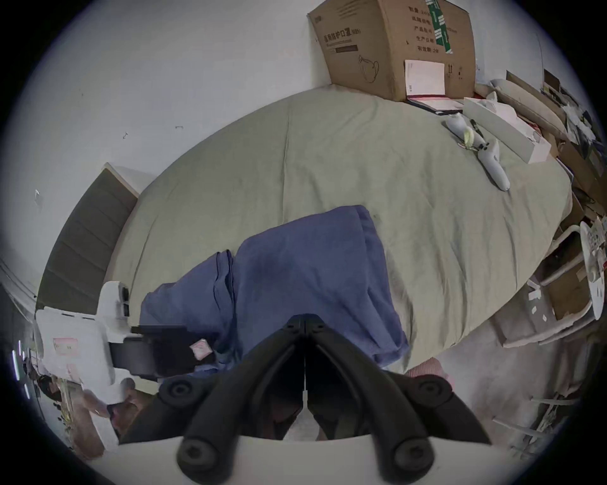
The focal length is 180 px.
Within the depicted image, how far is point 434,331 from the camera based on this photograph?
0.445 ft

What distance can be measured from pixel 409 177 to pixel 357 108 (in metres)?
0.368

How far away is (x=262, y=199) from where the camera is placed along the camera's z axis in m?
0.314

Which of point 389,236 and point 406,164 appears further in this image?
point 406,164

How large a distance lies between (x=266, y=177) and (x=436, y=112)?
1.724ft

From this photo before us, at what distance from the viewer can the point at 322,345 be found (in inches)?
2.89

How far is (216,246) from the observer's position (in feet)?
0.947

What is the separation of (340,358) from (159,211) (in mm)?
699

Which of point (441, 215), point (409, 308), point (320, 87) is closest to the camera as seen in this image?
point (409, 308)

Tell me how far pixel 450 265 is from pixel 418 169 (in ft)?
0.575

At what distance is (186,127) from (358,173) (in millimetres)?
1070

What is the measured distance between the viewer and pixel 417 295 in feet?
0.526

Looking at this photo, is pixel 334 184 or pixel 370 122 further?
pixel 370 122

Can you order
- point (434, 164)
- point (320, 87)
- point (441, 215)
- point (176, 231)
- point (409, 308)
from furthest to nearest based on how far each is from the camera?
point (320, 87), point (176, 231), point (434, 164), point (441, 215), point (409, 308)

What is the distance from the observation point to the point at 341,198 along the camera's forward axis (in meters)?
0.258

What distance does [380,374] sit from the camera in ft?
0.168

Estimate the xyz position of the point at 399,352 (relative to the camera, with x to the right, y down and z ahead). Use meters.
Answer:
(0.088, 0.100, 0.129)

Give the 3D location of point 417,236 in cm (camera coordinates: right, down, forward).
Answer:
(14.0, -0.8, 19.3)

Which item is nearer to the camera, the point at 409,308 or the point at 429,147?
the point at 409,308

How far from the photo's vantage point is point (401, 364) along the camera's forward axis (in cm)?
13.3

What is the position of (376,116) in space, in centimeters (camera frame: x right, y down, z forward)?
(19.8, -34.5, 38.3)

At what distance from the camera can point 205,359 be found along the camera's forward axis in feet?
0.455

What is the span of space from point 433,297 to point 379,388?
0.157 metres
